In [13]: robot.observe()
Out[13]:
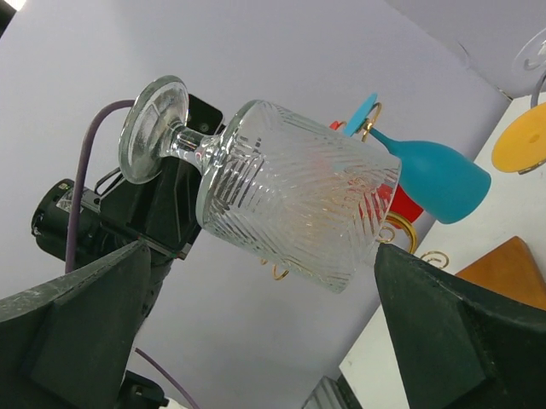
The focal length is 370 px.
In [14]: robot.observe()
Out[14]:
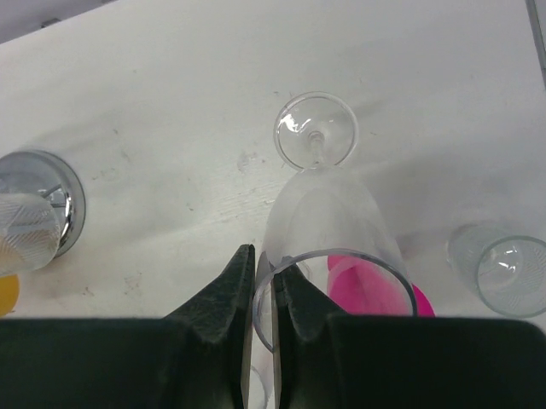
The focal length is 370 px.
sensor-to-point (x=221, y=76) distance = 440 millimeters
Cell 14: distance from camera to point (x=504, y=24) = 388 millimeters
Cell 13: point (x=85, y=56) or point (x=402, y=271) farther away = Point (x=85, y=56)
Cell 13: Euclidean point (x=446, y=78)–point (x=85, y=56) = 745 millimeters
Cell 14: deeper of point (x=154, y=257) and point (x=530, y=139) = Point (x=154, y=257)
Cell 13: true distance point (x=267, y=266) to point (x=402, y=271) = 685 millimeters
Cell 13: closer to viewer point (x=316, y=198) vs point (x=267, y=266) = Point (x=316, y=198)
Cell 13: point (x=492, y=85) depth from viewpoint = 818 millimeters
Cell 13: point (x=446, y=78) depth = 805 millimeters
